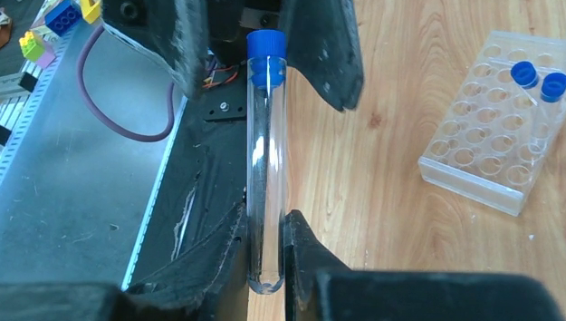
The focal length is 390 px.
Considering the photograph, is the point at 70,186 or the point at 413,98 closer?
the point at 413,98

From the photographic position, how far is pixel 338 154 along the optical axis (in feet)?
1.232

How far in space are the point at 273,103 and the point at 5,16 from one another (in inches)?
164.39

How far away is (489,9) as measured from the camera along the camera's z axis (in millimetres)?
373

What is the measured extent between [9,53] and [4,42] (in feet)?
0.893

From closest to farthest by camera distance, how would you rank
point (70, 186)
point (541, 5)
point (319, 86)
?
point (319, 86) < point (541, 5) < point (70, 186)

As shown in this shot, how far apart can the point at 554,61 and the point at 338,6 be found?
0.239 m

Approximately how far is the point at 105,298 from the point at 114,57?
0.678 meters

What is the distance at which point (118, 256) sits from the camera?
43.8 centimetres

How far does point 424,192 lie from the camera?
0.322m

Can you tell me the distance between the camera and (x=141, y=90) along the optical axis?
1.846 ft

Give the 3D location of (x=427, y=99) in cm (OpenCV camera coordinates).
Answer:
(13.4, -5.6, 35.9)

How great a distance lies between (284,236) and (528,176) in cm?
22.3

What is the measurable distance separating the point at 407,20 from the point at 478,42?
79 mm

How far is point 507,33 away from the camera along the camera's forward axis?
1.021ft

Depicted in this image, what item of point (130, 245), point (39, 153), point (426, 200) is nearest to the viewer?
point (426, 200)

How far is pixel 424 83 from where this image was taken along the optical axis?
0.368 meters

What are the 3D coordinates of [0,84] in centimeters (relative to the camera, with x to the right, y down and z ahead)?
(-53.7, -14.3, 73.6)

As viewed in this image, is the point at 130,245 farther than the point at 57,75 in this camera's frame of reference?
No

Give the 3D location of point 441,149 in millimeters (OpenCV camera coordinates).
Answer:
(123, -9, 300)

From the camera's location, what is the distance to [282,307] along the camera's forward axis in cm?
33.1

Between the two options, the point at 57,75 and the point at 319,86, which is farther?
the point at 57,75

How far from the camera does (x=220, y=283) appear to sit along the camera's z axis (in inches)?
3.02
